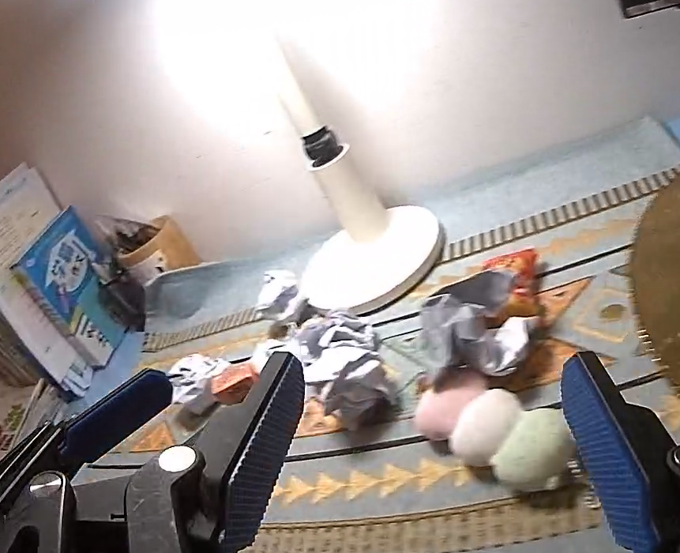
The camera is separated from the spot at (80, 171) by 65.0 centimetres.
The depth of the spot at (121, 355) is 68.7 centimetres.
The range from the camera to the spot at (664, 480) is 6.4 centimetres.
From the lens, the spot at (497, 294) is about 31.9 centimetres away.
Along the camera's viewing axis, the spot at (222, 340) is 55.8 centimetres out.
The spot at (51, 481) appears at a camera distance of 7.7 centimetres.
